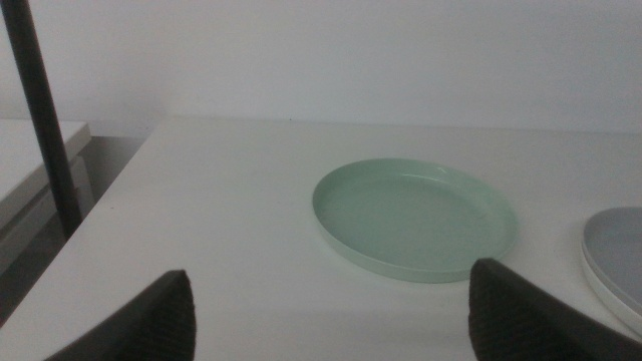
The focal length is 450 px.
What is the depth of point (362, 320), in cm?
31.7
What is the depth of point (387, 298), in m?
0.337
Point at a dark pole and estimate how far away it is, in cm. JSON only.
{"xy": [41, 110], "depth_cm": 36.8}
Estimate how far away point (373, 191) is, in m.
0.468
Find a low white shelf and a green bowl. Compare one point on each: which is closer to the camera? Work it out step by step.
Low white shelf: pixel (30, 170), depth ≈ 48.2 cm
Green bowl: pixel (412, 216), depth ≈ 42.9 cm
Compare the depths: 42.9 < 48.2
Answer: green bowl
